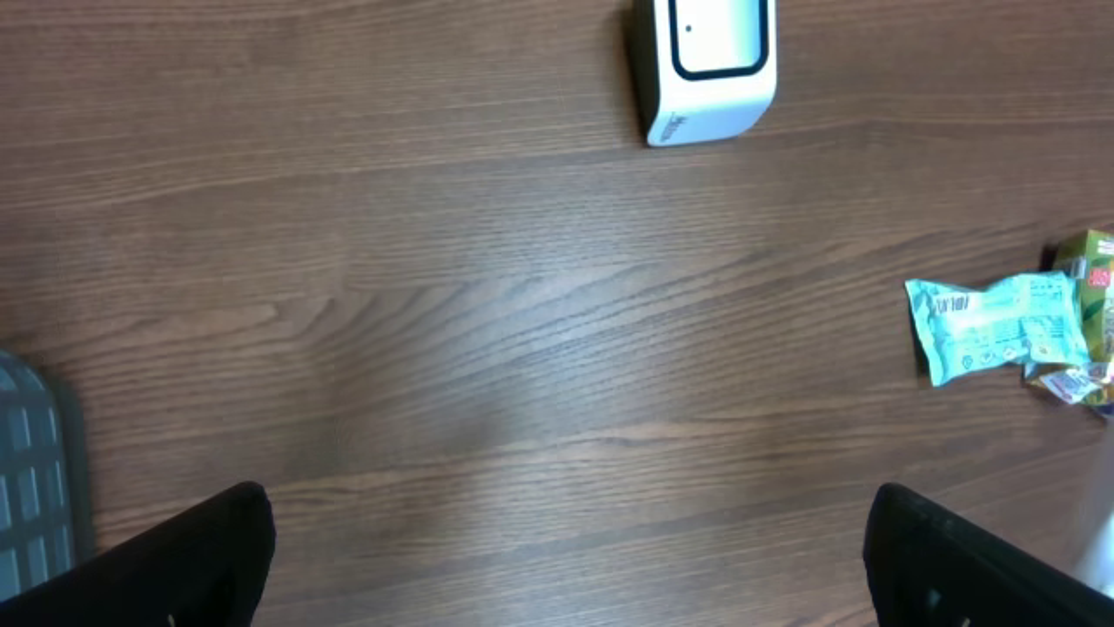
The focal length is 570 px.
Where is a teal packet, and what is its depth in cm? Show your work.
Pixel: (1006, 323)
Opposite edges: (918, 334), (1078, 310)
Apparent size = √((1078 - 918)² + (334 - 310)²) = 162 px
Real size ≈ 13.9 cm
Depth = focal length · real size / apparent size = 570 · 13.9 / 162 = 48.9 cm
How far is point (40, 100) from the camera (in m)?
0.38
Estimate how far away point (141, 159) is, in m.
0.38
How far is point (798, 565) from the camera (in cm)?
43.2
